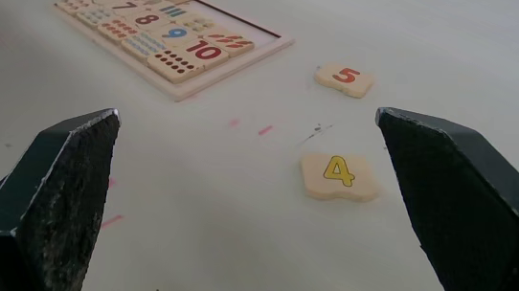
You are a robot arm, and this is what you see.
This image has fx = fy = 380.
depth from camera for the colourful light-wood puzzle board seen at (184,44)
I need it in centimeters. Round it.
29 centimeters.

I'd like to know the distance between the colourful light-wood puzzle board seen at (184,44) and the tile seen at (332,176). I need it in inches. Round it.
6 inches.

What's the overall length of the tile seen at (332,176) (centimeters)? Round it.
4 centimeters.

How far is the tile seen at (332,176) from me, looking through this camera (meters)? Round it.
0.19 meters.

